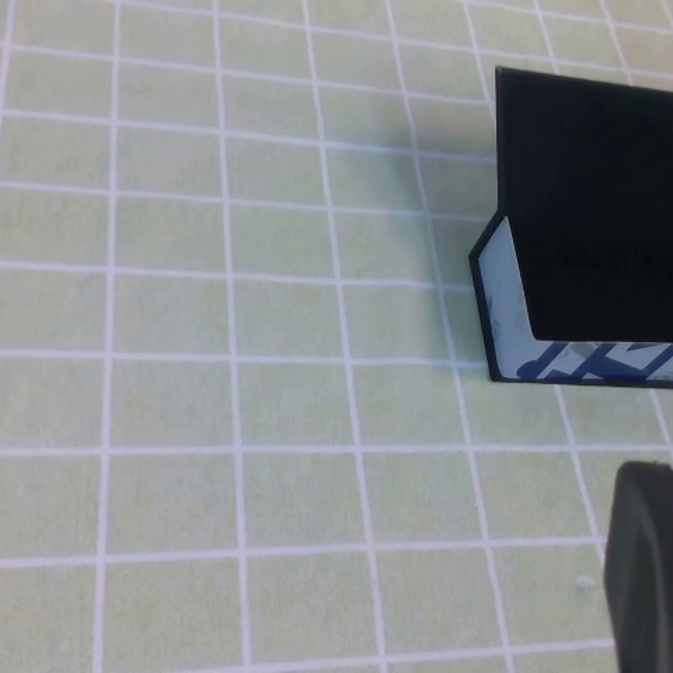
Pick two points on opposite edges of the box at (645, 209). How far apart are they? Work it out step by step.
Real size ≈ 13.6 cm
Opposite edges: (638, 385), (650, 90)
Size in pixels = sqrt((650 - 638)^2 + (385 - 90)^2) = 295 px
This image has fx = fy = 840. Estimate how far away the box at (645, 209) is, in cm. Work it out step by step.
Distance = focal length * real size / size in pixels = 840 * 13.6 / 295 = 38.7 cm
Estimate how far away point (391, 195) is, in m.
0.411
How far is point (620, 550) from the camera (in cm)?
11.0
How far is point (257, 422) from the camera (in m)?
0.334
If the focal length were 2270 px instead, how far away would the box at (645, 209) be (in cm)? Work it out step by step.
Distance = focal length * real size / size in pixels = 2270 * 13.6 / 295 = 104.7 cm
